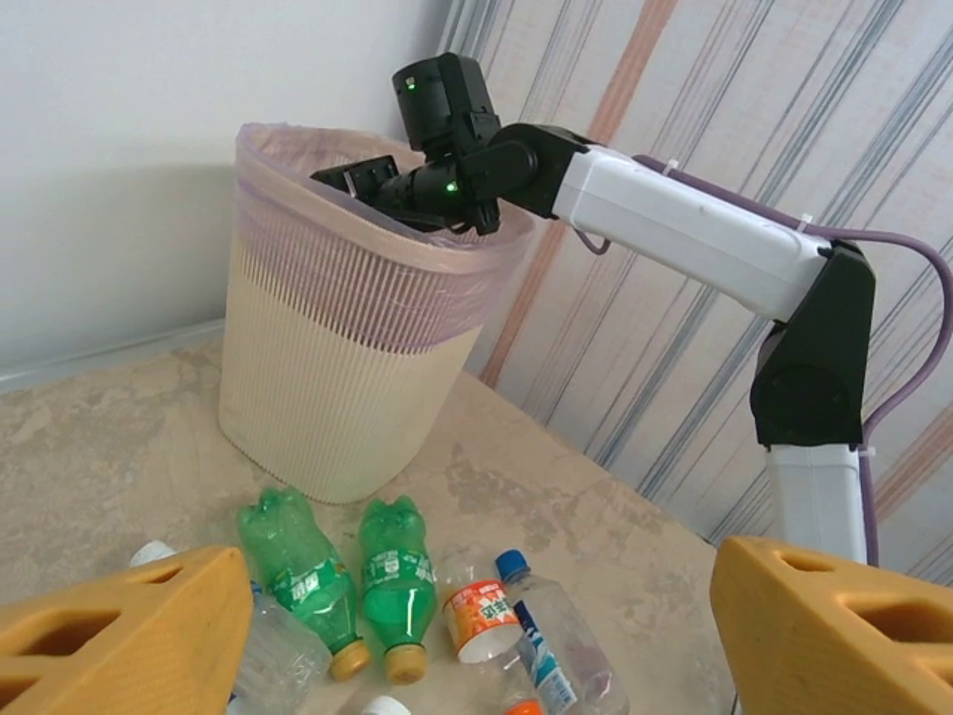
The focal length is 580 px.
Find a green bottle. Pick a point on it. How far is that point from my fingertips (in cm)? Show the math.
Where the fingertips would meet: pixel (475, 565), depth ≈ 9.4 cm
Green bottle: pixel (300, 566), depth ≈ 45.2 cm
Forward = object depth − fingertip depth = 45.2 − 9.4 = 35.8 cm
Right of the fingertips ≈ -13.4 cm
Down from the fingertips ≈ 13.2 cm
Total distance = √(forward² + right² + down²) = √(35.8² + (-13.4)² + 13.2²) = 40.4 cm
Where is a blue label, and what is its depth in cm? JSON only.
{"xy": [557, 693], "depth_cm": 46.0}
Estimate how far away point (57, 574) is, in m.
0.434
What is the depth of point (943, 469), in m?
0.653
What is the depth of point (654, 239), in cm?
40.4
